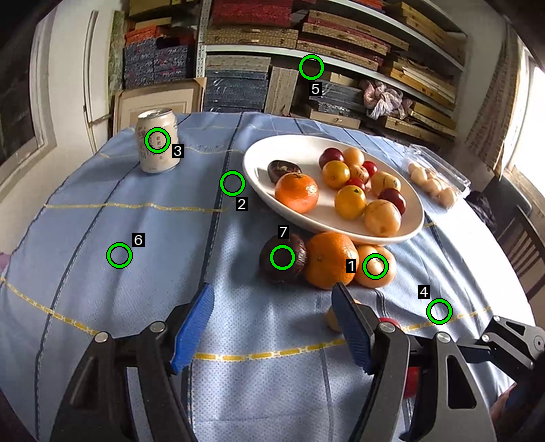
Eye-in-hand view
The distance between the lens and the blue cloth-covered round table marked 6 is 162 millimeters.
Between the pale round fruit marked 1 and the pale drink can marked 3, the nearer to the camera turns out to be the pale round fruit.
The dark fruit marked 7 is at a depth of 150 millimeters.
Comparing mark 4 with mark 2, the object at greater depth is mark 2.
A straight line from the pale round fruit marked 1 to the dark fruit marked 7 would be 81 millimeters long.
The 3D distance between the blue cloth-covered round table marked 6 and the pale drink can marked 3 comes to 163 millimeters.
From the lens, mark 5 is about 1038 millimeters away.
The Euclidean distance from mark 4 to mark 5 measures 1452 millimeters.
